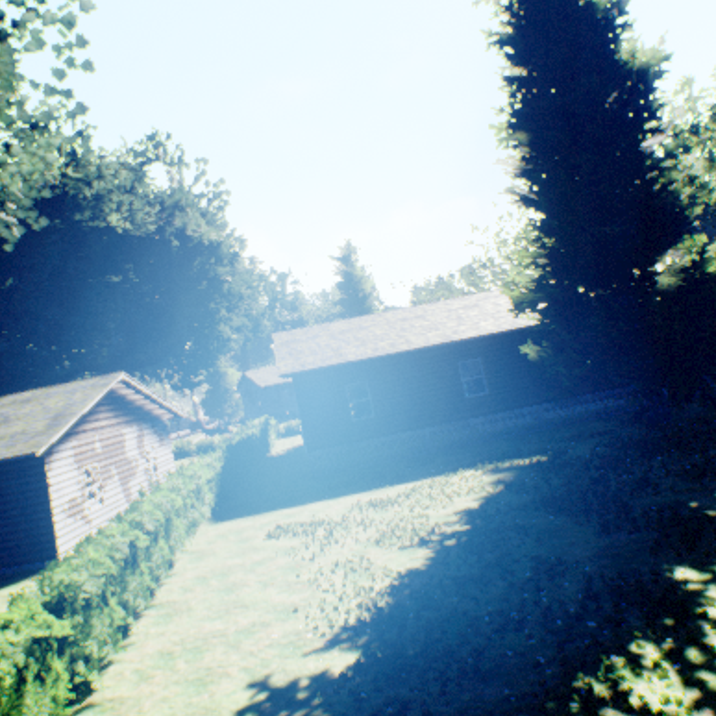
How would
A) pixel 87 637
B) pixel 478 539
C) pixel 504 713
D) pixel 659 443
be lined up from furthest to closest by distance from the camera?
pixel 659 443, pixel 478 539, pixel 87 637, pixel 504 713

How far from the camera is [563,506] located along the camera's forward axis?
48.5 feet

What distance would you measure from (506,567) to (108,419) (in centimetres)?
1670

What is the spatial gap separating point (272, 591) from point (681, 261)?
19246mm

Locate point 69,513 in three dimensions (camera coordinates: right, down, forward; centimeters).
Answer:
(-940, 499, 1889)

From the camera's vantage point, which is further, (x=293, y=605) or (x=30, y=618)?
(x=293, y=605)

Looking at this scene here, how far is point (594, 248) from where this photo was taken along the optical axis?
2208 centimetres

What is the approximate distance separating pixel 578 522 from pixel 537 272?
14657 mm

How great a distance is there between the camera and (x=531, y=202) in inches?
933

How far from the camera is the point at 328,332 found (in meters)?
29.0

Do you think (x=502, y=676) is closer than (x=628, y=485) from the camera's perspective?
Yes

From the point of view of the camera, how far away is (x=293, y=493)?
22849mm

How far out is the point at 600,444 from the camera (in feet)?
69.4

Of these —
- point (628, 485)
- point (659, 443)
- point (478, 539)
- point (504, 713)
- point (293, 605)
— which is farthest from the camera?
point (659, 443)

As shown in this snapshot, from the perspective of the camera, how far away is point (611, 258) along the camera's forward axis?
72.1 feet

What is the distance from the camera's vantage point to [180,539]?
1616cm

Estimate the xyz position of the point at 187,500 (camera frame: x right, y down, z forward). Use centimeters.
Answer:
(-548, 449, 1887)

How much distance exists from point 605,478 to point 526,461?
424 centimetres

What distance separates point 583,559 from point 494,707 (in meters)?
4.69

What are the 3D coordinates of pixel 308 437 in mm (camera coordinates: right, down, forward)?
(-2207, 3291, 25290)

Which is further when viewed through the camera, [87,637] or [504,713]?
[87,637]

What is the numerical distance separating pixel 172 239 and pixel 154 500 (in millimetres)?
23158

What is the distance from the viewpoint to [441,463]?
2325 cm
